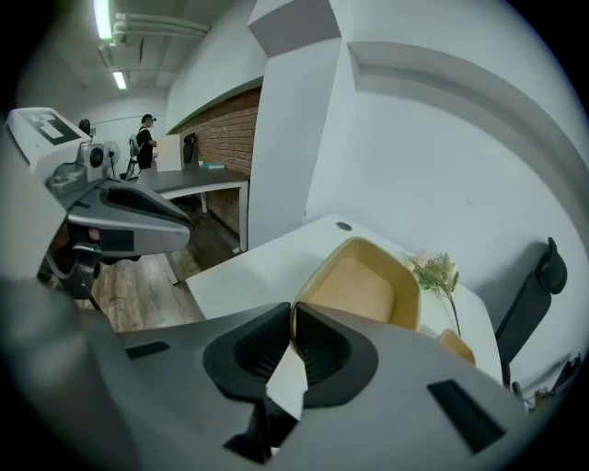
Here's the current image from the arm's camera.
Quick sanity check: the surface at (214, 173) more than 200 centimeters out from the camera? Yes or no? no
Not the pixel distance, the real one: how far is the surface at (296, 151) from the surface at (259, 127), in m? About 0.301 meters apart.
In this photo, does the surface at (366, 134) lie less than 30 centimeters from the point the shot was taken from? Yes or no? no
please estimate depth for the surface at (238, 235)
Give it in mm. Close to 1486 millimeters.
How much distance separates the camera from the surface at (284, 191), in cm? It's roughly 62.8 centimeters from the lens.
